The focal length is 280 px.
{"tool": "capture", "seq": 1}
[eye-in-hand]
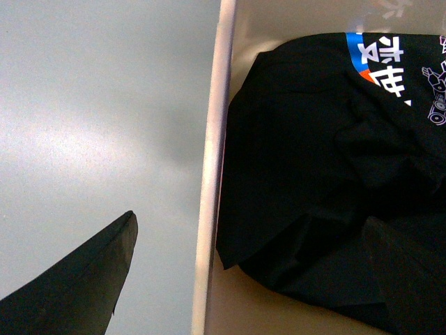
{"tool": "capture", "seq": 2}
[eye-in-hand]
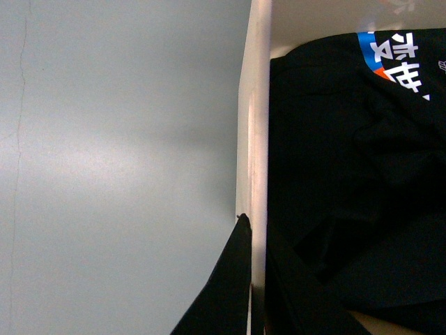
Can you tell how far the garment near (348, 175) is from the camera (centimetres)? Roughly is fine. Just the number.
24
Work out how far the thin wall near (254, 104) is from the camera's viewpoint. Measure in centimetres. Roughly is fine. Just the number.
7
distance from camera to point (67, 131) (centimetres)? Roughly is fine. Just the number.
29
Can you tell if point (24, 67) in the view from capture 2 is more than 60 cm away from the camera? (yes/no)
No
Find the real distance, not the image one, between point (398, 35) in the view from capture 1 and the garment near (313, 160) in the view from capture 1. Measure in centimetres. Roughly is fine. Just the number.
12
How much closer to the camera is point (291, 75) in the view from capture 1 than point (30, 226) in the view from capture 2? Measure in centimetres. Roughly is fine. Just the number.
9
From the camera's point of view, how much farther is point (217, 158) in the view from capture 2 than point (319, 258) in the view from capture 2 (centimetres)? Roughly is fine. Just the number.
7
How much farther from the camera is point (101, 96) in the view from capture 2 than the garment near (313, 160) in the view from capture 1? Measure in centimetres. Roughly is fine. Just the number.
5
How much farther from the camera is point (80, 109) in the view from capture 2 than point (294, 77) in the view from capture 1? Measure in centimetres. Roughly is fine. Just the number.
7
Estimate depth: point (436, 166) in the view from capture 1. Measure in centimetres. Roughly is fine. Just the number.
19
